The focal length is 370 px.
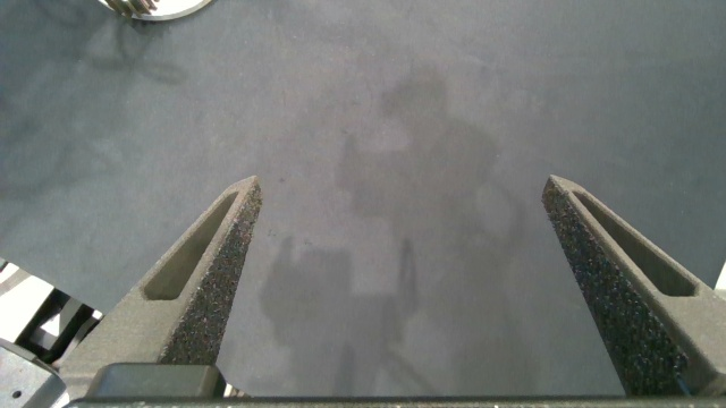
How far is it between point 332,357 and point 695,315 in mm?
280

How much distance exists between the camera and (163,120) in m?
0.314

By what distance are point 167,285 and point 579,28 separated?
431 millimetres

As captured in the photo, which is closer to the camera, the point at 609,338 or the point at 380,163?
the point at 609,338

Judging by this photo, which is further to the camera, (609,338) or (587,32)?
(587,32)

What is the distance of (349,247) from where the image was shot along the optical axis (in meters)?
0.322

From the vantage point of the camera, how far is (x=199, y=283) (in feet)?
0.266

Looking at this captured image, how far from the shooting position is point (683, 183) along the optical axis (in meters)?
0.365

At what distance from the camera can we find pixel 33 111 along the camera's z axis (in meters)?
0.302

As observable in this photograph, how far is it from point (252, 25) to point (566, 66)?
0.996 ft

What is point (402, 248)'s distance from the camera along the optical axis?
12.88 inches

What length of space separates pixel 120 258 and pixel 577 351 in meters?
0.409

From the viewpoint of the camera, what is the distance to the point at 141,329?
70 mm

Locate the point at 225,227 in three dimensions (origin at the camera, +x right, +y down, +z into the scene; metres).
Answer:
(-0.038, 0.006, 0.097)

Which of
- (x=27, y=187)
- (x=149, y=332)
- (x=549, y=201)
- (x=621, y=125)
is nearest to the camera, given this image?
(x=149, y=332)

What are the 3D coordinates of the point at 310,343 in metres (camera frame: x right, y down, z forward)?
(-0.049, 0.118, 0.311)

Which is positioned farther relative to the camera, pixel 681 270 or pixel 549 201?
pixel 549 201

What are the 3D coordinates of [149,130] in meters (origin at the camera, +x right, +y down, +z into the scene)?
(-0.186, -0.063, 0.311)

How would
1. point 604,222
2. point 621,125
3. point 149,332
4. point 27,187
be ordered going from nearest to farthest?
1. point 149,332
2. point 604,222
3. point 27,187
4. point 621,125

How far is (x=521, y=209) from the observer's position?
34.3cm

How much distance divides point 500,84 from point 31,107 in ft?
1.346

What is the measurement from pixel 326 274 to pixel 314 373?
0.083 m

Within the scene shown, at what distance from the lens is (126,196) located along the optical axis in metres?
0.305
